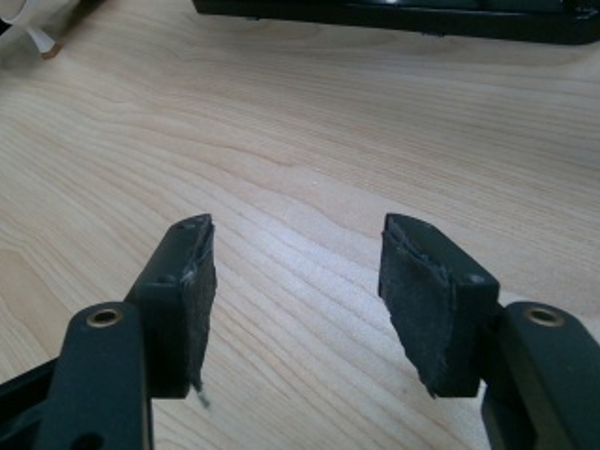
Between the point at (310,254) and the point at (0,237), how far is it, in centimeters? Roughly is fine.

21 centimeters.

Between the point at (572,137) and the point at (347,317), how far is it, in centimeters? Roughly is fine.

11 centimeters.

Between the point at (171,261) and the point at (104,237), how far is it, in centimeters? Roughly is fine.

16 centimeters.

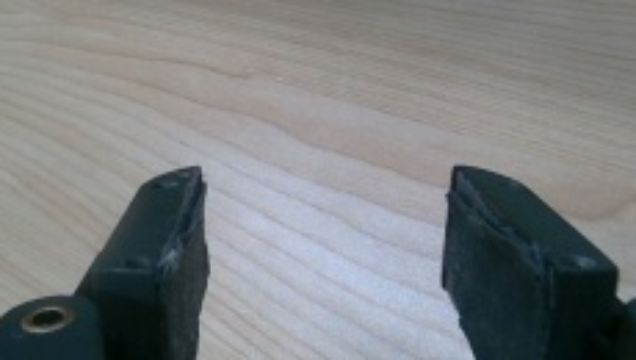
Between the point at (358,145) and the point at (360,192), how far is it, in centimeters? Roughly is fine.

2 centimeters.

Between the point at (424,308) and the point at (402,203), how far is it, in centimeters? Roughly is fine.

3 centimeters.

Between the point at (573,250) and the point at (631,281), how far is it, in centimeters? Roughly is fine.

8 centimeters.

